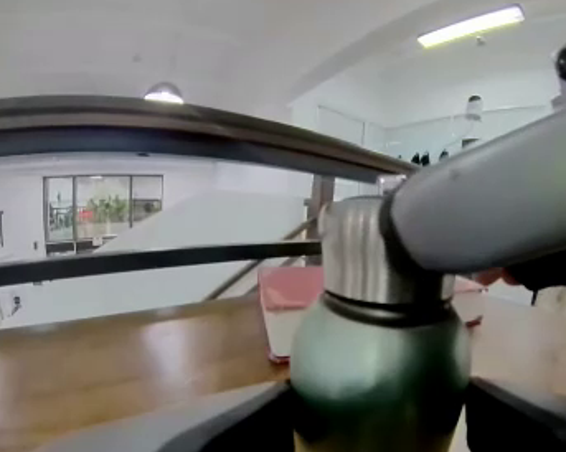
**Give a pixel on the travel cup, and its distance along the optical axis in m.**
(373, 391), 0.066 metres

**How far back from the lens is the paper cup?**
There isn't a paper cup in this view.

